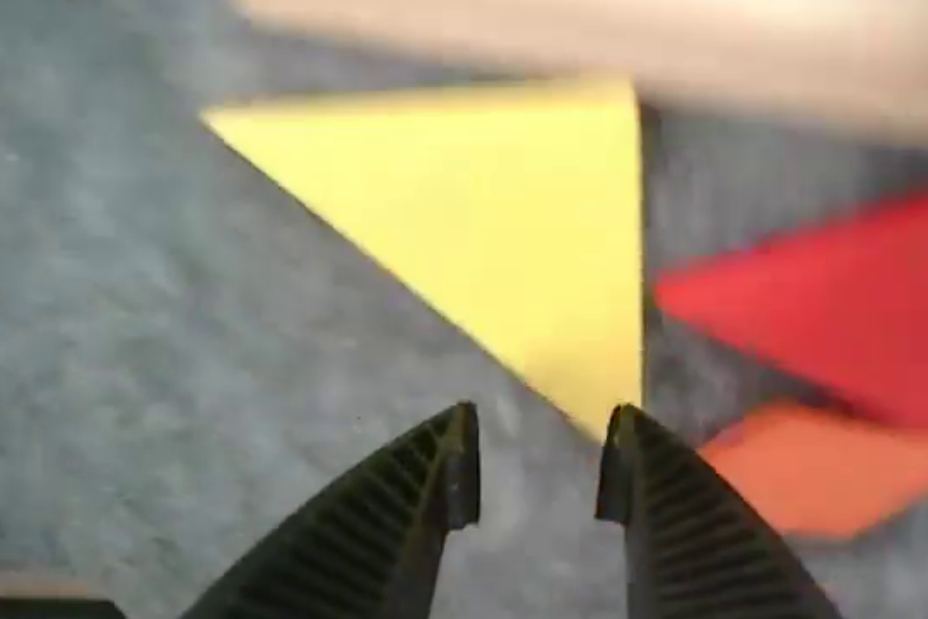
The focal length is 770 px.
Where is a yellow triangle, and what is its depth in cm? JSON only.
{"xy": [496, 197], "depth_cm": 13.9}
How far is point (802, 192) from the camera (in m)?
0.15
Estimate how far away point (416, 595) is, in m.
0.10
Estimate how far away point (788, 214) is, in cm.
15.0
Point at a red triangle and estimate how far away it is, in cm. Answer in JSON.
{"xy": [898, 305], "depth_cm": 14.5}
